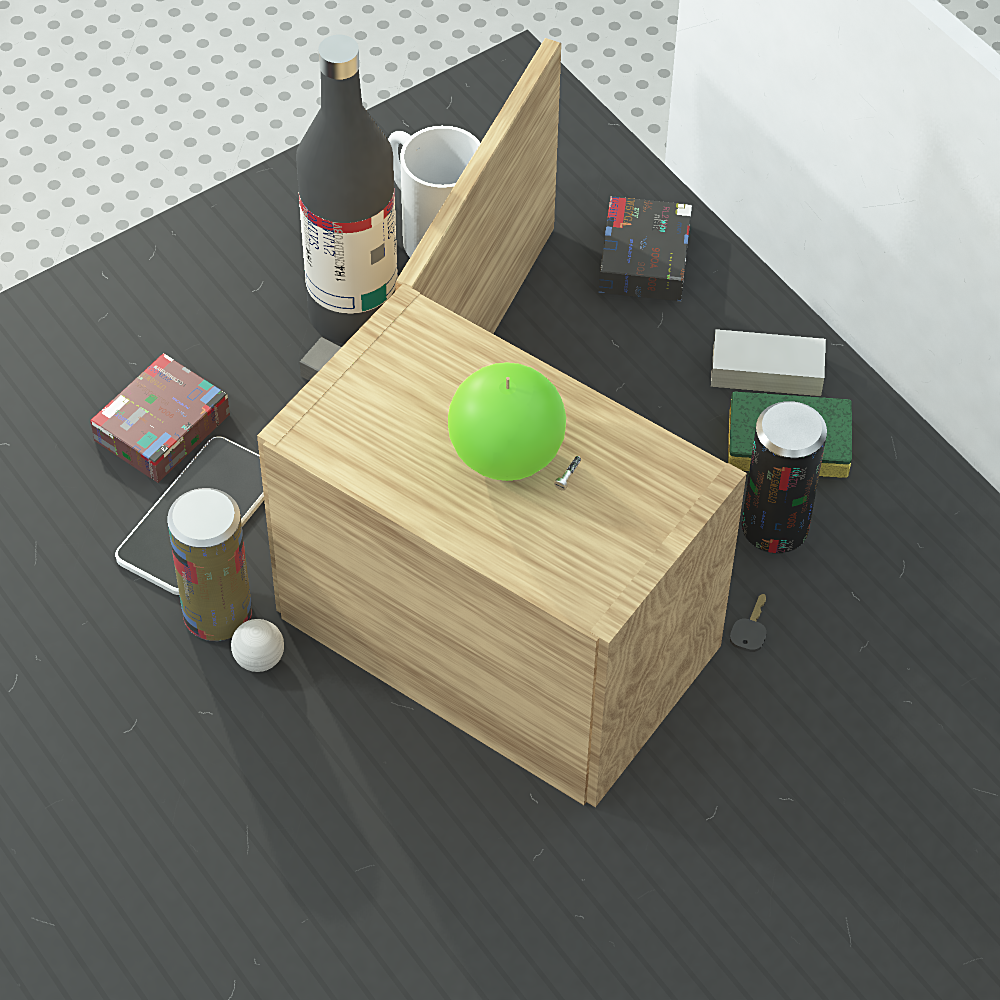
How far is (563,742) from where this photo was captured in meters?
1.83

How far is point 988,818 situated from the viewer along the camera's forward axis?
1.88 meters

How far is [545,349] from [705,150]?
53.7cm

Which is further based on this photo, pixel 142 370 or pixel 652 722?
pixel 142 370

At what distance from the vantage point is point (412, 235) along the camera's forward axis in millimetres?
2162

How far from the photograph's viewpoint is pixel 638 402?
6.891 feet

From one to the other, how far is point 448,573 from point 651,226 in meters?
0.53

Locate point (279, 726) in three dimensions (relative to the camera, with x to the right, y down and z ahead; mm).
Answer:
(-165, 169, 1917)

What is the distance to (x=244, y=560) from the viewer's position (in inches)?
75.12

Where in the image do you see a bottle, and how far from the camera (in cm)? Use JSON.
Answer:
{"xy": [345, 201], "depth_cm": 199.1}

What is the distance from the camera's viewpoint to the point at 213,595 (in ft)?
6.25

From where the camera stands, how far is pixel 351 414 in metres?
1.81

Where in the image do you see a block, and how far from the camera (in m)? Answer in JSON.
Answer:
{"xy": [768, 362], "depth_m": 2.096}

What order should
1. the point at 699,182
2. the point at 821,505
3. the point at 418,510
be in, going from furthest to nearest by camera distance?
the point at 699,182
the point at 821,505
the point at 418,510

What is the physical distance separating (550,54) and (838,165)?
463mm

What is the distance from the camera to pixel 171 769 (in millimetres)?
1895

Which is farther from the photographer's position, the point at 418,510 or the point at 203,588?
the point at 203,588

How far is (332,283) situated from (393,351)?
24.8cm

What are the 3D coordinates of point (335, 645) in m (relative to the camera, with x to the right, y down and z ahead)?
(-0.125, 0.111, 1.949)
